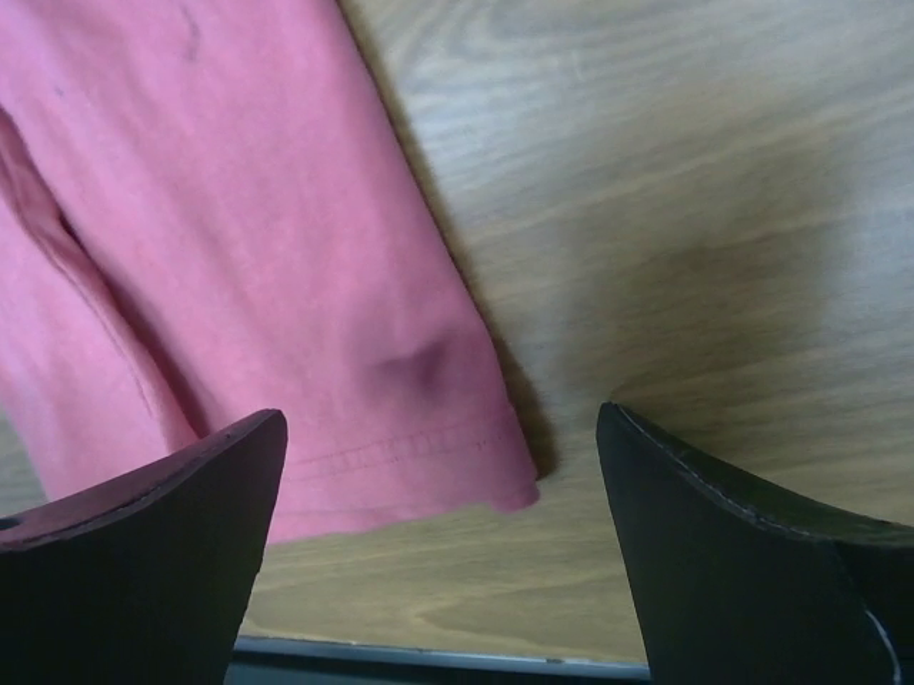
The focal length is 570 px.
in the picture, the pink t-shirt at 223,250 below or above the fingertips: above
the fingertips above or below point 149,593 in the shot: above
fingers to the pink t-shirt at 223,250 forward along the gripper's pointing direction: 5.9cm
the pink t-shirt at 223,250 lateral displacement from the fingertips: 7.1cm to the left
